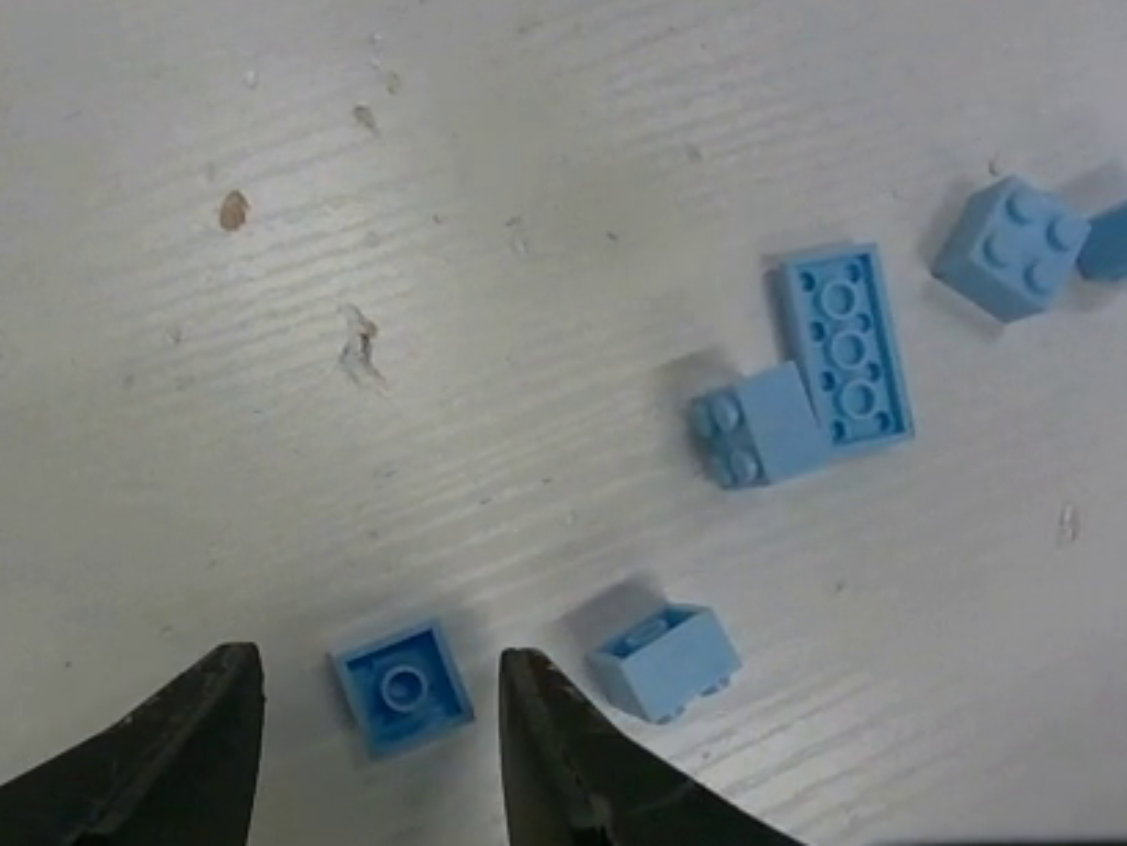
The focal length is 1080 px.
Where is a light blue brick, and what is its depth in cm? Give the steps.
Pixel: (1009, 257)
Edges: (981, 305), (1045, 193)
Size in pixels = sqrt((1045 - 981)**2 + (305 - 193)**2) = 129 px
Actual size ~ 2.0 cm
Distance = focal length * actual size / size in pixels = 1080 * 2.0 / 129 = 16.7 cm
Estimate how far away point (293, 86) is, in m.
0.160
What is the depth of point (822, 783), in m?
0.171
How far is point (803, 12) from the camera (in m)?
0.172
